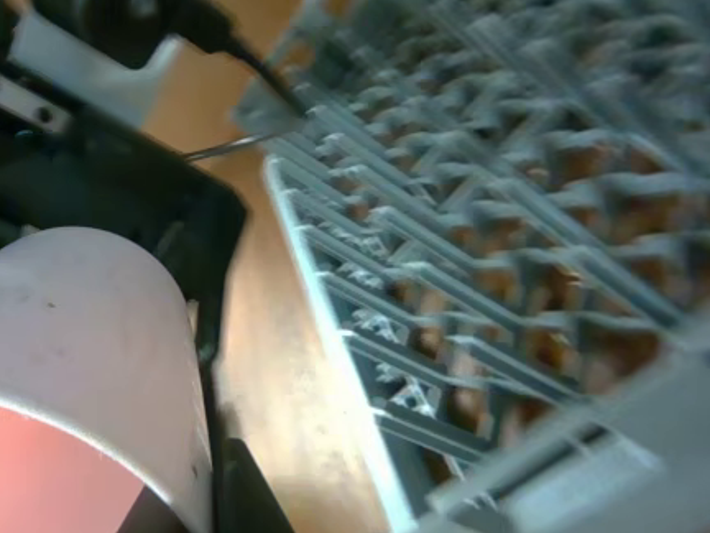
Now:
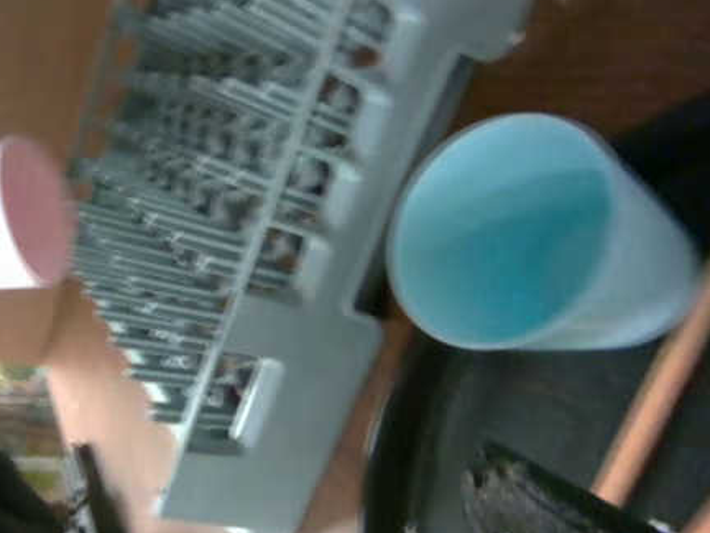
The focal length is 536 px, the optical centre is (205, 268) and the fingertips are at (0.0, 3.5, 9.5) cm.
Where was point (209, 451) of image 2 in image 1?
[478, 526]
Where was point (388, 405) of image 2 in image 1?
out of view
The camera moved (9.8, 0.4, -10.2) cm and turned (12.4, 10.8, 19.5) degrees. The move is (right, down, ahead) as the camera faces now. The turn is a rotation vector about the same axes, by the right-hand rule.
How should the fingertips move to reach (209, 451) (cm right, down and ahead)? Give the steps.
Match in image 1: (478, 526)
Lens distortion: small
Corrected for the turn = (478, 526) rotated by (-12.4, -10.8, -19.5) degrees = (473, 554)
Parallax in x = 473 - 209 = 264 px
Pixels from centre = 473 - 205 = 268 px
Depth = (focal length * move right - pixels from centre * move ahead) / parallax = (536 * 9.8 - 268 * (-10.2)) / 264 = (5252.8 - (-2733.6)) / 264 = 7986.4 / 264 = 30.3 cm
Right of the camera = (x - centre x) * depth / focal length = (209 - 205) * 30.3 / 536 = 0.2 cm
Down from the camera = (y - centre y) * depth / focal length = (451 - 268) * 30.3 / 536 = 10.3 cm
From the fingertips = (right, down, depth) - fingertips = (0.2, 10.3, 30.3) - (0.0, 3.5, 9.5) = (0.2, 6.8, 20.8) cm
Between the fingers? no
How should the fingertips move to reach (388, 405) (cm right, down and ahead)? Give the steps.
Match in image 1: out of view, so can't triangulate
Estimated depth ~ 27.7 cm
Right of the camera = (x - centre x) * depth / focal length = (388 - 205) * 27.7 / 536 = 9.5 cm
Down from the camera = (y - centre y) * depth / focal length = (405 - 268) * 27.7 / 536 = 7.1 cm
From the fingertips = (right, down, depth) - fingertips = (9.5, 7.1, 27.7) - (0.0, 3.5, 9.5) = (9.5, 3.6, 18.2) cm
Between the fingers? no
